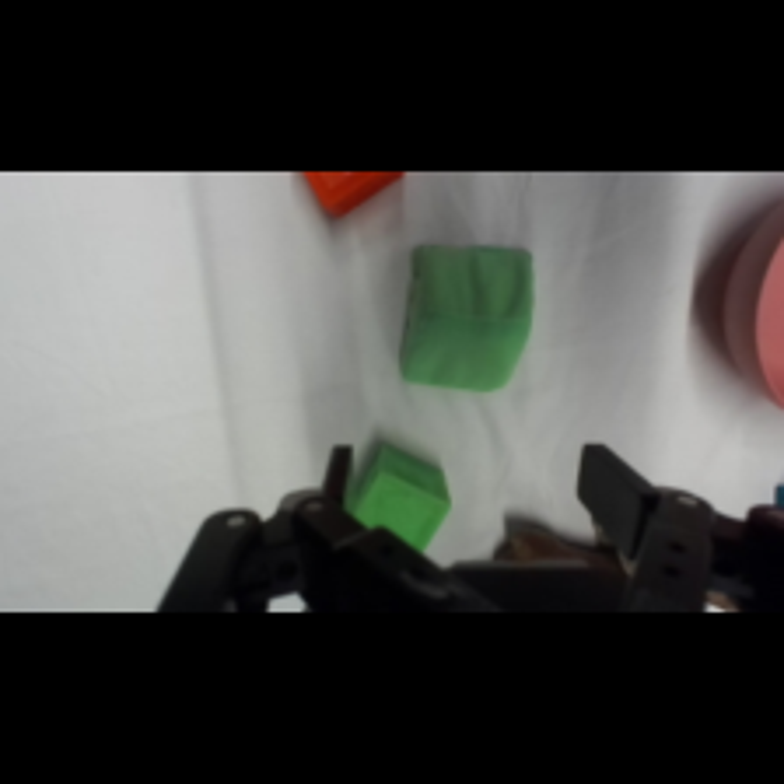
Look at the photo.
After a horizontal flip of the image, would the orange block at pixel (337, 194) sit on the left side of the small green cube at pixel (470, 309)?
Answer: No
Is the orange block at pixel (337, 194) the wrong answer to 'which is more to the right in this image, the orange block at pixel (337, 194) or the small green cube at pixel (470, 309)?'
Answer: Yes
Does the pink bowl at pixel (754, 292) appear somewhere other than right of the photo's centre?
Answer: No
